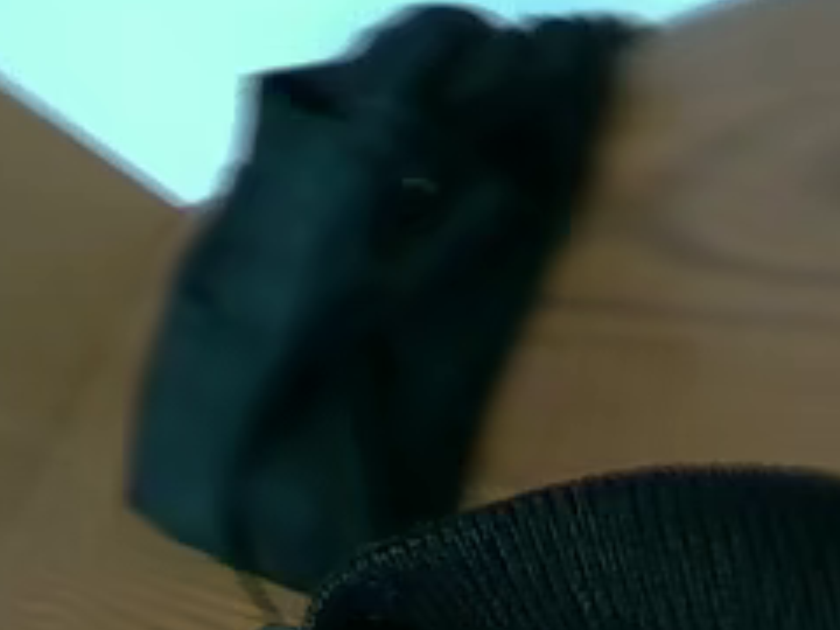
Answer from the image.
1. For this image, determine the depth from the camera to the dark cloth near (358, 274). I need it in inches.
15.8 in
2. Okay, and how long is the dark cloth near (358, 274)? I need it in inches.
9.8 in
